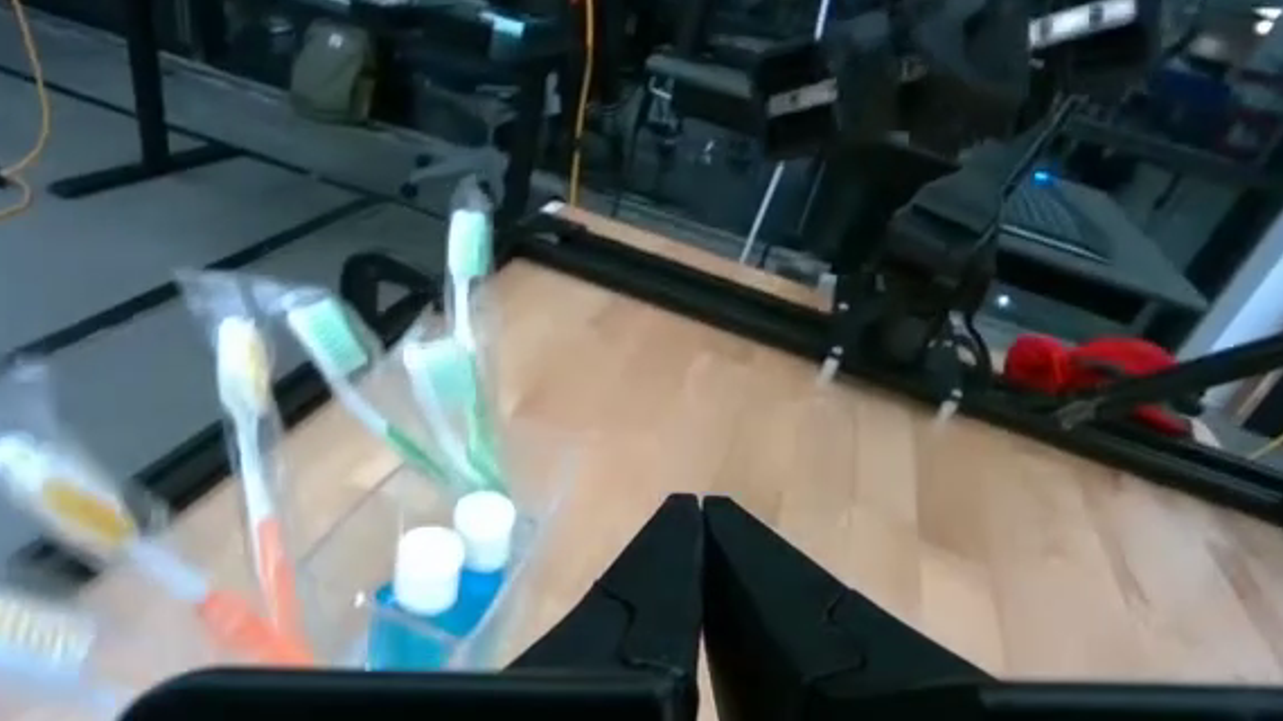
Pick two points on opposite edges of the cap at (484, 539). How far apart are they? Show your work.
Actual size ≈ 2.9 cm
Edges: (484, 492), (484, 571)
Size in the image = 571 - 492 = 79 px
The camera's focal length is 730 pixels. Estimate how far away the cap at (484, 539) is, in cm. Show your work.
Distance from the camera = focal length * actual size / size in the image = 730 * 2.9 / 79 = 26.8 cm
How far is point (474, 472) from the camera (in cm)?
27.7
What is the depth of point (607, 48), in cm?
256.2
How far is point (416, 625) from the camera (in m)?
0.249
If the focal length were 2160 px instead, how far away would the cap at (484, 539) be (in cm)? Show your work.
Distance from the camera = focal length * actual size / size in the image = 2160 * 2.9 / 79 = 79.3 cm
